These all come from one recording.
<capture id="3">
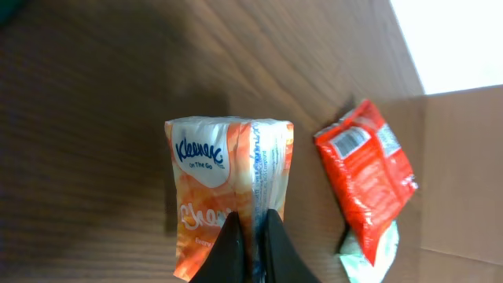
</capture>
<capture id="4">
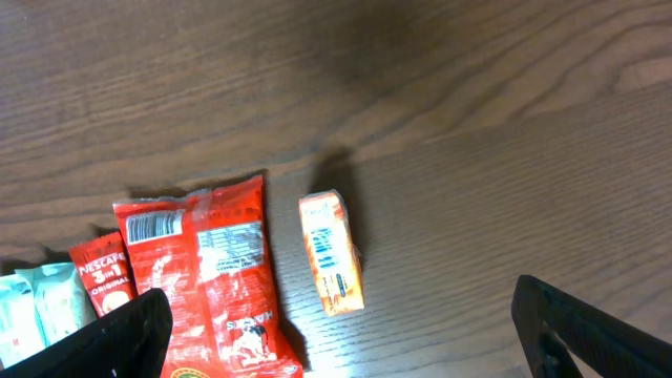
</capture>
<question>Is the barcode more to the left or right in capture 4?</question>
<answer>left</answer>
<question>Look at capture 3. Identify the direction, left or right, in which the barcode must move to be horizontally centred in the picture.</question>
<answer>left</answer>
